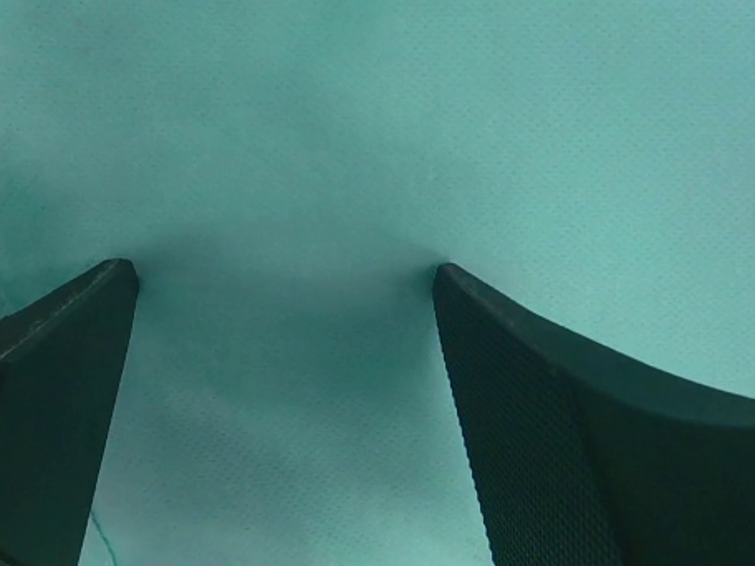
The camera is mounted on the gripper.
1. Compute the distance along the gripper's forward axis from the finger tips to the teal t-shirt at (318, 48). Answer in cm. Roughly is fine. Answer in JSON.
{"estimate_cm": 3}
